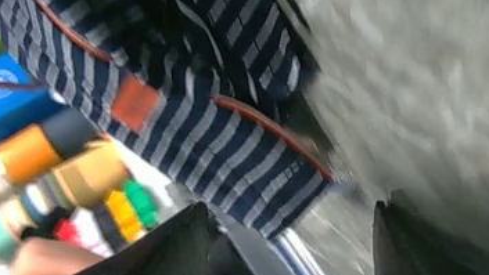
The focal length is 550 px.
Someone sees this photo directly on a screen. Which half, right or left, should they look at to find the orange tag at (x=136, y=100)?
left

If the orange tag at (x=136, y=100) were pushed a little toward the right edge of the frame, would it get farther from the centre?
no

